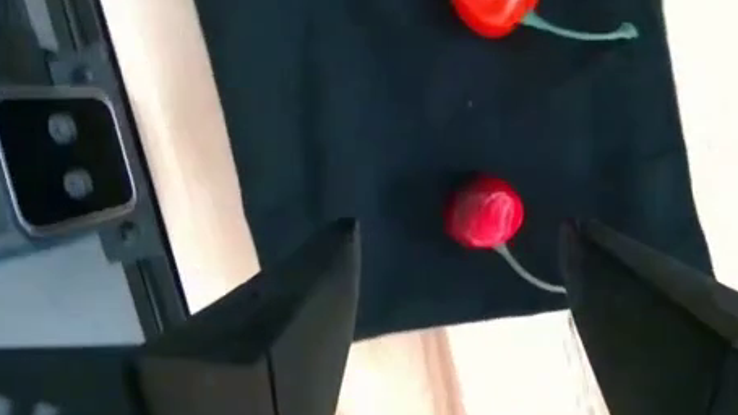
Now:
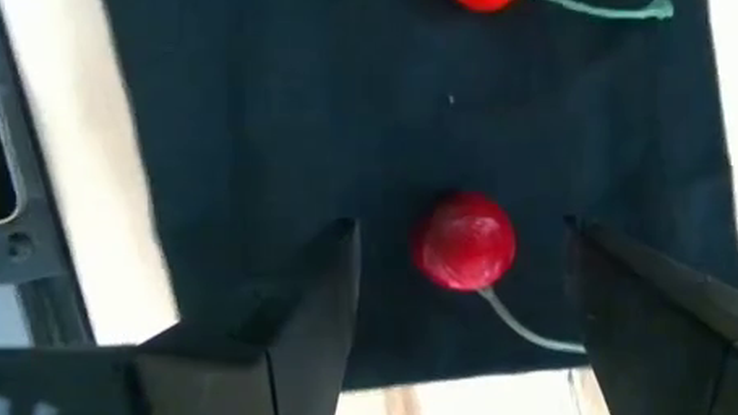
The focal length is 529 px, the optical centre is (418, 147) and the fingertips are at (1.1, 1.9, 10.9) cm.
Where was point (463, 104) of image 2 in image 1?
[478, 107]
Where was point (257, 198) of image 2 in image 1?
[323, 181]
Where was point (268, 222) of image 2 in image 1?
[332, 200]
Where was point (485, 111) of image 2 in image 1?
[495, 112]
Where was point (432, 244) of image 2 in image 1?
[459, 212]
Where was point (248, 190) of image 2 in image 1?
[316, 175]
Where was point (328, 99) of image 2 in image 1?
[375, 105]
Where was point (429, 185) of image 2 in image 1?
[455, 169]
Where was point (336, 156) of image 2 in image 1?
[383, 148]
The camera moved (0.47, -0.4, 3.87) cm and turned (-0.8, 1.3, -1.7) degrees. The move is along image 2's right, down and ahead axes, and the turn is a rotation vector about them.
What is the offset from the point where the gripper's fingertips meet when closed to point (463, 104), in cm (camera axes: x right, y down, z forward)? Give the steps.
Same point in image 1: (478, 107)
Lens distortion: small
Without the rotation = (478, 107) rotated by (0.8, -1.3, 1.7) degrees = (467, 101)
Disparity in x = 467 - 463 = 4 px, too small to triangulate
Depth ~ 12.2 cm
Right of the camera = (x - centre x) * depth / focal length = (463 - 418) * 12.2 / 529 = 1.0 cm
Down from the camera = (y - centre y) * depth / focal length = (104 - 147) * 12.2 / 529 = -1.0 cm
From the fingertips = (right, down, depth) - fingertips = (1.0, -1.0, 12.2) - (1.1, 1.9, 10.9) = (-0.1, -2.9, 1.3) cm
Between the fingers? no
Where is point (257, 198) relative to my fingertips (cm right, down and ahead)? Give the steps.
Same point in image 1: (323, 181)
Lens distortion: small
Without the rotation = (323, 181) rotated by (0.8, -1.3, 1.7) degrees = (310, 171)
Disparity in x = 310 - 257 = 53 px
Pixels from centre = 310 - 418 = -108 px
Depth = (focal length * move right - pixels from centre * move ahead) / disparity = (529 * 0.47 - (-108) * 3.87) / 53 = (248.63 - (-417.96)) / 53 = 666.59 / 53 = 12.6 cm
Right of the camera = (x - centre x) * depth / focal length = (257 - 418) * 12.6 / 529 = -3.8 cm
Down from the camera = (y - centre y) * depth / focal length = (198 - 147) * 12.6 / 529 = 1.2 cm
From the fingertips = (right, down, depth) - fingertips = (-3.8, 1.2, 12.6) - (1.1, 1.9, 10.9) = (-4.9, -0.7, 1.7) cm
Between the fingers? no
